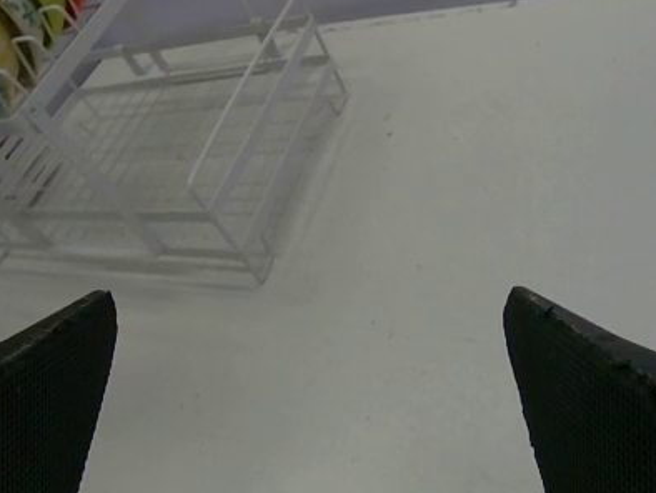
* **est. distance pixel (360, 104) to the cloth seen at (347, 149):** No cloth visible.
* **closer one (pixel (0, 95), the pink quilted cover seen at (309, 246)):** Pink quilted cover not visible.
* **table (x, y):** (570, 167)
